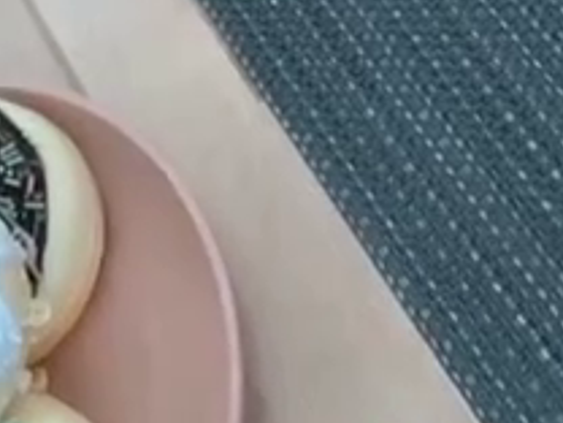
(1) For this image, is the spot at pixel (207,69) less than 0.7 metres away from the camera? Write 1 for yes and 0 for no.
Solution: 1
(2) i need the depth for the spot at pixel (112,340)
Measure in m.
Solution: 0.247 metres
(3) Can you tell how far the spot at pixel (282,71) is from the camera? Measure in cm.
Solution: 27.0 centimetres
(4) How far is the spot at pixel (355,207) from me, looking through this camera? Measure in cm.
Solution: 24.6 centimetres
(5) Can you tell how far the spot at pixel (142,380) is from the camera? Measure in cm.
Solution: 23.9 centimetres
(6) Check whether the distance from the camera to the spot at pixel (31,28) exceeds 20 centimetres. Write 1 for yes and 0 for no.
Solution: 1
